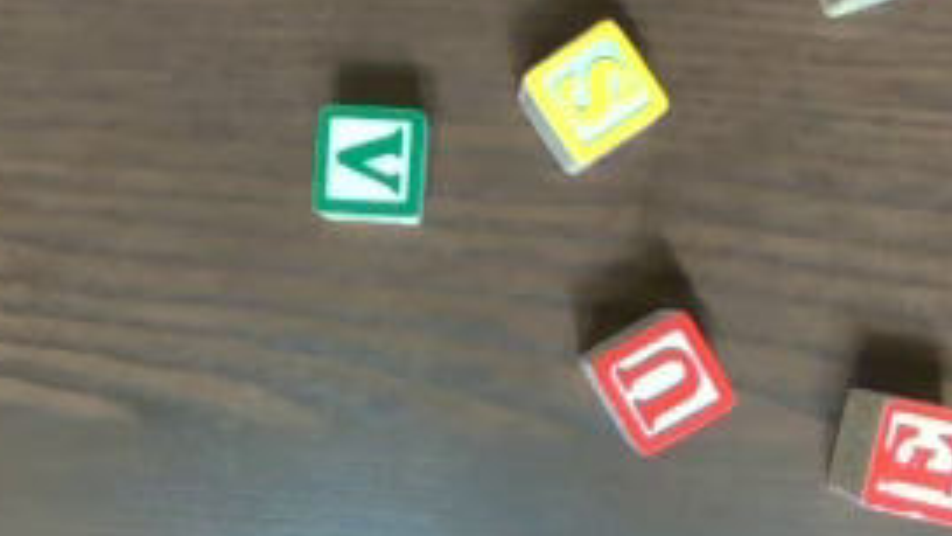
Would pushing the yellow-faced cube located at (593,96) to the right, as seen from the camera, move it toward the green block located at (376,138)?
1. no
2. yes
1
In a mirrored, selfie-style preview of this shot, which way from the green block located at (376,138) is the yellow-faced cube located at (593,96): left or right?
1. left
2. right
1
